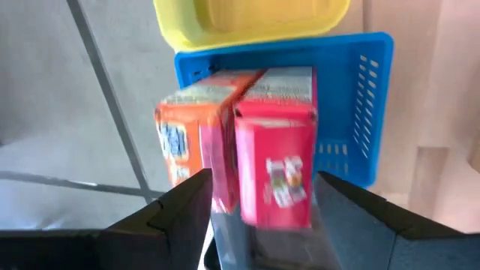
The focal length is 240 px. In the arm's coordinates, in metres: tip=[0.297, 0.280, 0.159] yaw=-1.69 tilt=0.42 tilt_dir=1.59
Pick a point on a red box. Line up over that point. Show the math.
Red box: pixel (277, 162)
Going straight down, the gripper lands at: (272, 167)
Error right in the picture: about 0.002 m
Error up in the picture: about 0.002 m
Picture right, in the arm's axes = (cos(yaw), sin(yaw)) = (cos(-1.69), sin(-1.69)) = (-0.119, -0.993)
Picture up, in the arm's axes = (-sin(yaw), cos(yaw)) = (0.993, -0.119)
Move = error right * picture right + error up * picture up = 0.002 * (-0.119, -0.993) + 0.002 * (0.993, -0.119) = (0.002, -0.002) m
New position = tip + move = (0.297, 0.280) + (0.002, -0.002) = (0.299, 0.278) m
Distance to move = sqrt(0.002^2 + (-0.002)^2) = 0.003 m
Already lined up (within 0.02 m)? 0.003 < 0.02, so yes
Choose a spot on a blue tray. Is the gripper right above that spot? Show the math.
Blue tray: pixel (360, 89)
Going straight down, the gripper lands at: (272, 167)
Error right in the picture: about 0.037 m
Error up in the picture: about 0.019 m
Picture right, in the arm's axes = (cos(yaw), sin(yaw)) = (cos(-1.69), sin(-1.69)) = (-0.119, -0.993)
Picture up, in the arm's axes = (-sin(yaw), cos(yaw)) = (0.993, -0.119)
Move = error right * picture right + error up * picture up = 0.037 * (-0.119, -0.993) + 0.019 * (0.993, -0.119) = (0.014, -0.039) m
New position = tip + move = (0.297, 0.280) + (0.014, -0.039) = (0.311, 0.241) m
Distance to move = sqrt(0.014^2 + (-0.039)^2) = 0.041 m
Lined up (within 0.02 m)? 0.041 >= 0.02, so no
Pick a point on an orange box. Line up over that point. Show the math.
Orange box: pixel (187, 150)
Going straight down, the gripper lands at: (272, 167)
Error right in the picture: about -0.047 m
Error up in the picture: about 0.001 m
Picture right, in the arm's axes = (cos(yaw), sin(yaw)) = (cos(-1.69), sin(-1.69)) = (-0.119, -0.993)
Picture up, in the arm's axes = (-sin(yaw), cos(yaw)) = (0.993, -0.119)
Move = error right * picture right + error up * picture up = -0.047 * (-0.119, -0.993) + 0.001 * (0.993, -0.119) = (0.007, 0.047) m
New position = tip + move = (0.297, 0.280) + (0.007, 0.047) = (0.304, 0.327) m
Distance to move = sqrt(0.007^2 + 0.047^2) = 0.048 m
Already lined up (within 0.02 m)? 0.048 >= 0.02, so no
